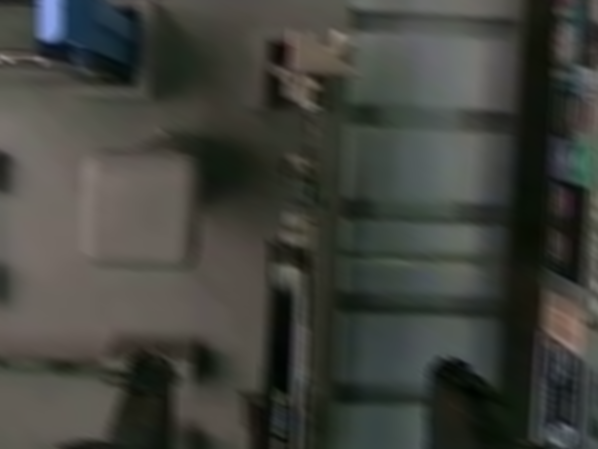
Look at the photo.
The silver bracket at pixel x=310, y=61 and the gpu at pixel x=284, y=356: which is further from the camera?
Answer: the gpu
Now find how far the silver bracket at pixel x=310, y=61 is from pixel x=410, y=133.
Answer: 141mm
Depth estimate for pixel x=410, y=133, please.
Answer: 366mm
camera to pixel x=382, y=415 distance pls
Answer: 383mm
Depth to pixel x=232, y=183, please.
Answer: 358mm
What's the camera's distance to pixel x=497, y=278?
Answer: 377mm
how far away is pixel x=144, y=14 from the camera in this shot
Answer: 307mm
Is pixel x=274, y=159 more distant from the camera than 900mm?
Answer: no
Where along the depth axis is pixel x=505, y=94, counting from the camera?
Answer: 365mm
